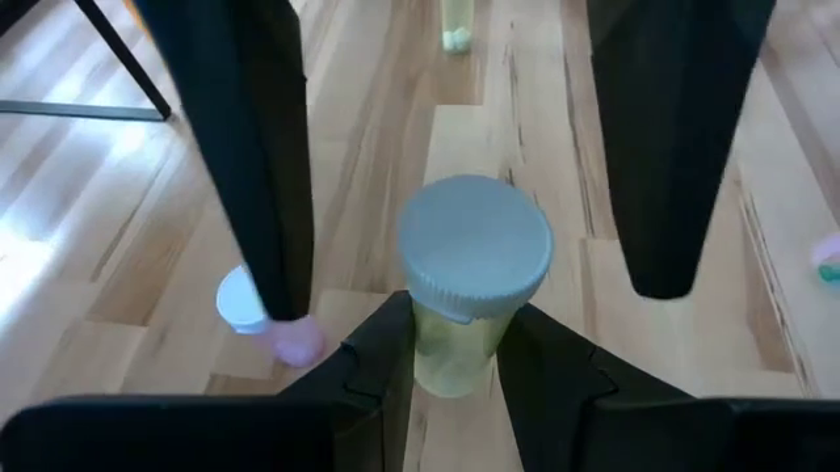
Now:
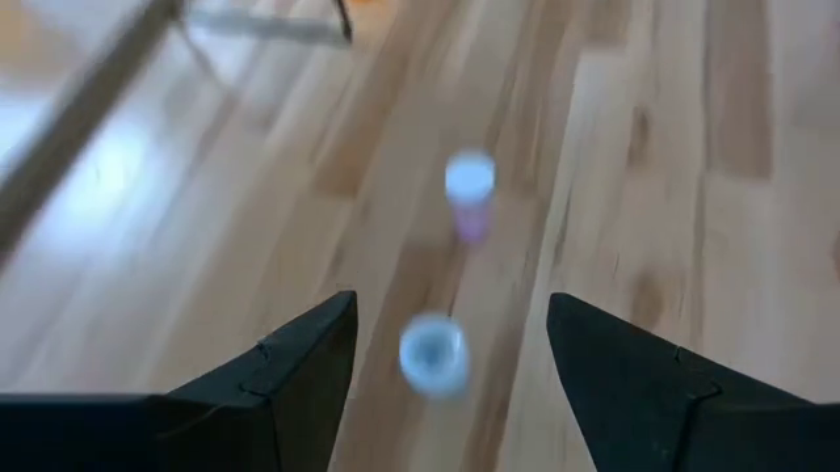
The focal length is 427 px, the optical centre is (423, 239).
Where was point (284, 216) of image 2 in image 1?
[45, 358]
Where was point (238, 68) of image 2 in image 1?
[20, 162]
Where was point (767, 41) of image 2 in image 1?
hidden
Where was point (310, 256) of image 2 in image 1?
hidden
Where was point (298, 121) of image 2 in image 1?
[89, 222]
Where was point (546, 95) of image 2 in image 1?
[396, 159]
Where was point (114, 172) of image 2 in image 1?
out of view
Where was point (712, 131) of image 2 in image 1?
[587, 182]
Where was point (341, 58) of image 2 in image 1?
[155, 139]
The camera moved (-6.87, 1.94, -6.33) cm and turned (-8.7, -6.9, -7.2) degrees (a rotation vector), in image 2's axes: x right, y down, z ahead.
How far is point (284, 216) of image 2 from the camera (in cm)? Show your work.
In image 1: (45, 358)
Lens distortion: small
Without the rotation = (45, 358) rotated by (8.7, 6.9, 7.2) degrees = (128, 244)
Disparity in x = 128 − 284 = -156 px
Pixels from centre = 128 − 423 = -295 px
Depth = (focal length × move right − pixels from centre × move ahead) / disparity = (427 × (-6.87) − (-295) × (-6.33)) / (-156) = (-2933.49 − 1867.35) / (-156) = -4800.84 / (-156) = 30.8 cm
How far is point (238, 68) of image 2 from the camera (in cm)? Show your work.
In image 1: (20, 162)
Lens distortion: small
Without the rotation = (20, 162) rotated by (8.7, 6.9, 7.2) degrees = (108, 59)
Disparity in x = 108 − 238 = -130 px
Pixels from centre = 108 − 423 = -315 px
Depth = (focal length × move right − pixels from centre × move ahead) / disparity = (427 × (-6.87) − (-315) × (-6.33)) / (-130) = (-2933.49 − 1993.95) / (-130) = -4927.44 / (-130) = 37.9 cm
